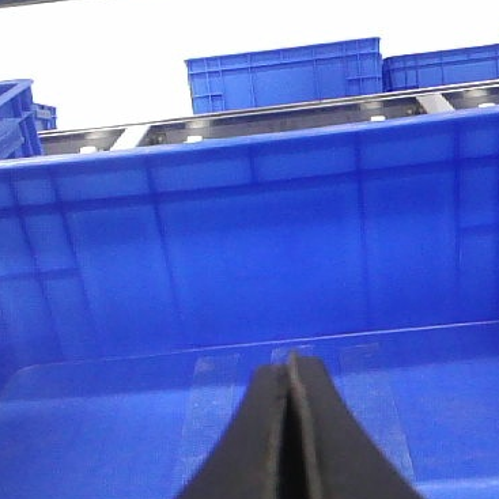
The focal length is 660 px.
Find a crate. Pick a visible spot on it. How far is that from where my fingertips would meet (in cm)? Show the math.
Where the fingertips would meet: at (289, 411), depth ≈ 11.7 cm
Crate: at (341, 68), depth ≈ 130.6 cm
Ahead = object depth − fingertip depth = 130.6 − 11.7 = 118.9 cm
Right of the fingertips ≈ 11.0 cm
Down from the fingertips ≈ -34.9 cm
Distance = √(ahead² + right² + down²) = √(118.9² + 11.0² + (-34.9)²) = 124.4 cm
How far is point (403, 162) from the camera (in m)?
0.428
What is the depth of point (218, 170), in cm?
43.0
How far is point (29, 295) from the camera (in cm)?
46.7
